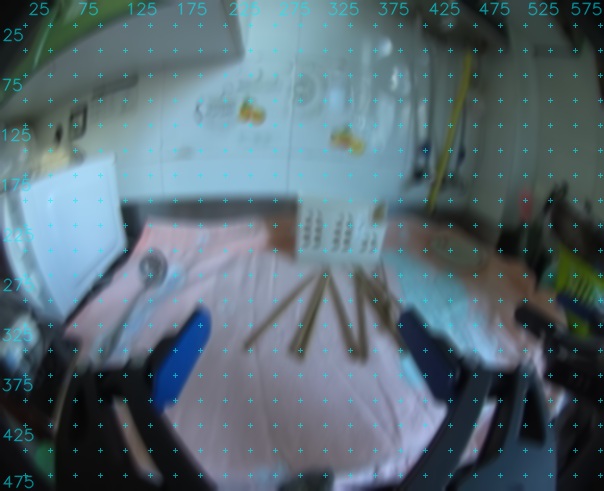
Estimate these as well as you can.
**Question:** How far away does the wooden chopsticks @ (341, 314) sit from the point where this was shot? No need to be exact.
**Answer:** Depth: 0.36 m.

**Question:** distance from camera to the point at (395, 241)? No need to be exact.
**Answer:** About 0.64 m from the camera.

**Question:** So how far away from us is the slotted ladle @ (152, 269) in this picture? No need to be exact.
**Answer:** Somewhere near 0.38 m.

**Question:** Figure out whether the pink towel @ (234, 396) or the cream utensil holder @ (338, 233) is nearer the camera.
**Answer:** Pretty sure it's the pink towel.

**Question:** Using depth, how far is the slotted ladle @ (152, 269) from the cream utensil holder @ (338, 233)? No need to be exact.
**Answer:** approx 0.38 m

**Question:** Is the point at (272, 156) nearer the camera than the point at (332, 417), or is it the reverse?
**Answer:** It looks like the point at (332, 417) is nearer.

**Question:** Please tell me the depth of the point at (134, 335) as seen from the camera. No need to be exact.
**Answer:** It's roughly 0.26 m from the lens.

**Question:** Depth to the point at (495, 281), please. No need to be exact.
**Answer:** 0.45 m, roughly.

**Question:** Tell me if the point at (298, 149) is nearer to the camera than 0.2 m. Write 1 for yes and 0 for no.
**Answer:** 0

